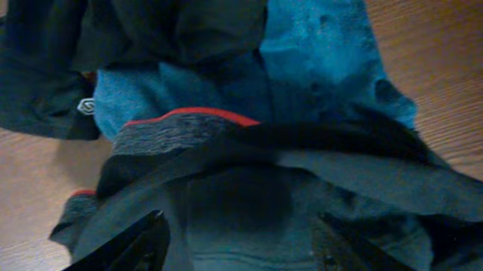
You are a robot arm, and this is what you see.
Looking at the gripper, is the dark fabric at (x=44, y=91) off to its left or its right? The answer is left.
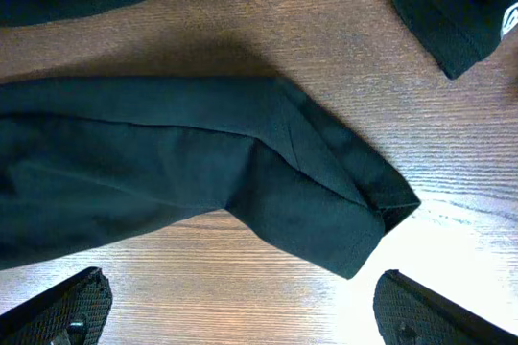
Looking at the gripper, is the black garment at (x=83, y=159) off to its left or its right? The answer is left.
